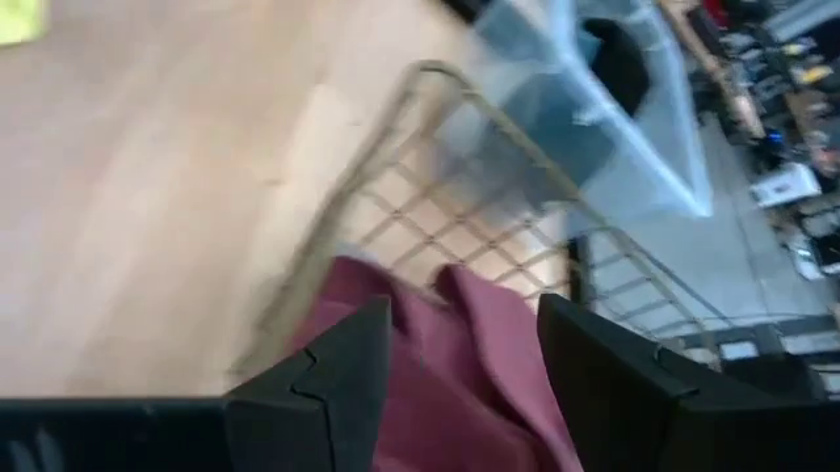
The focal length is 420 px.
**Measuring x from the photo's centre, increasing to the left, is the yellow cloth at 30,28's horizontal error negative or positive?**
positive

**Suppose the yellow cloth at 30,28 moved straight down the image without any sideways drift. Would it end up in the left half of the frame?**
yes

